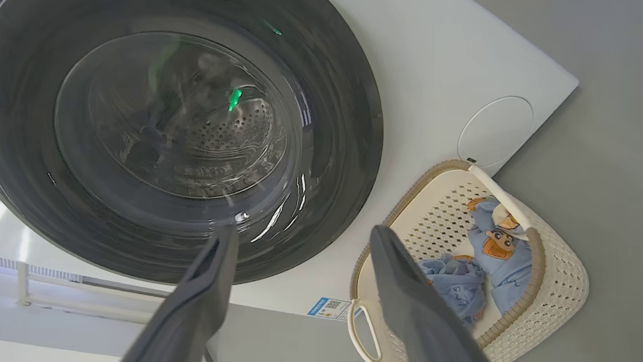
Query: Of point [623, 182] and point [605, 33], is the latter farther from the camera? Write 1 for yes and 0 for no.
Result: 1
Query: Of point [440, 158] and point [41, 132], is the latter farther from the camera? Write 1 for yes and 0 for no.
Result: 0
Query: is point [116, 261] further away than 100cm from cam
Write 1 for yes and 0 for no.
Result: 0
